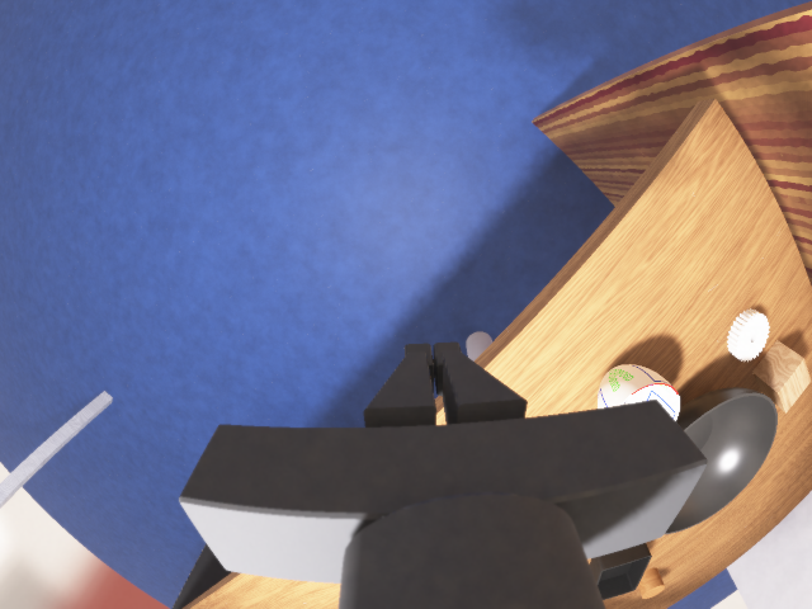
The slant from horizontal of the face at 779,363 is 90 degrees.
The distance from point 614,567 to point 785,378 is 35.4 centimetres.
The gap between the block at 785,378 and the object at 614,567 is 24.3 centimetres.
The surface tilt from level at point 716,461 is 40 degrees.
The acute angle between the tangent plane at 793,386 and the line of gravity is 89 degrees.
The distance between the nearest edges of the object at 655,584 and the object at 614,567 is 3.7 centimetres.
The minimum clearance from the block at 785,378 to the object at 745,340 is 3.2 centimetres.
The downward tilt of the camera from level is 70 degrees.
